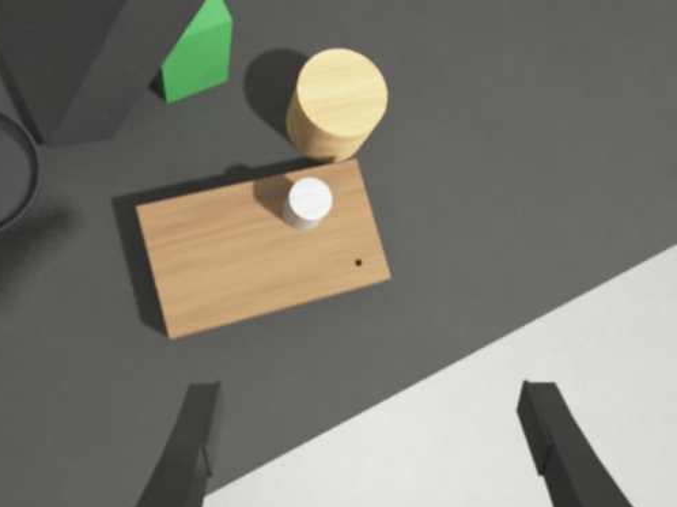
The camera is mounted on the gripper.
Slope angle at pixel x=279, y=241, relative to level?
~0°

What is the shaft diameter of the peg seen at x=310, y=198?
~2.5 cm

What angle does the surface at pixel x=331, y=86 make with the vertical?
~90°

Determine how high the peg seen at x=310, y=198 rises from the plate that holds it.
~3.4 cm

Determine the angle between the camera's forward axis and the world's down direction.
~16°

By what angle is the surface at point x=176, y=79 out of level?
~90°

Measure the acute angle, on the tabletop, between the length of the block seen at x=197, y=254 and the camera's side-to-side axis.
~16°

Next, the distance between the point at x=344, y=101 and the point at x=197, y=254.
~13.4 cm

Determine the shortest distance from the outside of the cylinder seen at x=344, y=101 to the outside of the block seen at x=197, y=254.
~0.9 cm

